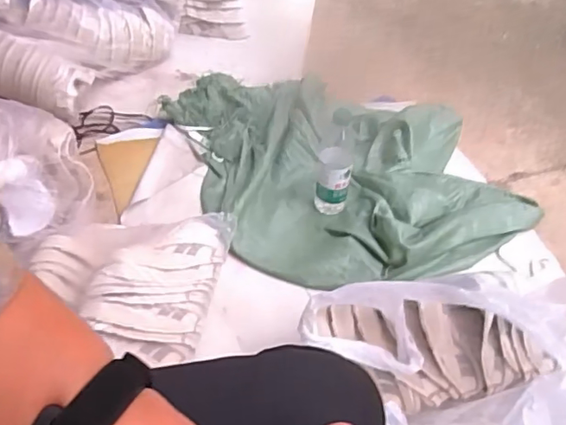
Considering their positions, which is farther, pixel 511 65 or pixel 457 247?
pixel 511 65

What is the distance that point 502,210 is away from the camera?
1068 millimetres

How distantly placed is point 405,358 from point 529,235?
497mm

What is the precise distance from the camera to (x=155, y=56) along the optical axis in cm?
139.8

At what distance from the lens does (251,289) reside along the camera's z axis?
0.933 metres

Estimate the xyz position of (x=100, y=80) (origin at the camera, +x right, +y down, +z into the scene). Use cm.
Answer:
(-43.0, -30.9, 127.6)

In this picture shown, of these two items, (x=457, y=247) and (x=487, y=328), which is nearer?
(x=487, y=328)

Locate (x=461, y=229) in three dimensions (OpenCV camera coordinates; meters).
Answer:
(0.330, 0.032, 1.015)

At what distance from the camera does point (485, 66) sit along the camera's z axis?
1589 mm

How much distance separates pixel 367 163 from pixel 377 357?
1.801 ft

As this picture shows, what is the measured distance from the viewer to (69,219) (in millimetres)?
858

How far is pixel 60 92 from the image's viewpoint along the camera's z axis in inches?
45.04

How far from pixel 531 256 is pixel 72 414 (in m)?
0.970

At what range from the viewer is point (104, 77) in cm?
129.9

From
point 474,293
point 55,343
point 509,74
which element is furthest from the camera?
point 509,74

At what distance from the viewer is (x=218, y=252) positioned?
2.832 feet

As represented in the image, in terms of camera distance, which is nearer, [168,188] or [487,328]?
[487,328]

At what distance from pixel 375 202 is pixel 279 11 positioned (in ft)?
2.596

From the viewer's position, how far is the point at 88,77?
1210 mm

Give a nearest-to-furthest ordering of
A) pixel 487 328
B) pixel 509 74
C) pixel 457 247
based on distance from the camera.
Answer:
pixel 487 328 → pixel 457 247 → pixel 509 74

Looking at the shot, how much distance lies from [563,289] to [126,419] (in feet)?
1.625

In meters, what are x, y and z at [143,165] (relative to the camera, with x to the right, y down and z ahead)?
(-0.300, -0.100, 1.157)

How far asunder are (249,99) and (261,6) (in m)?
0.458
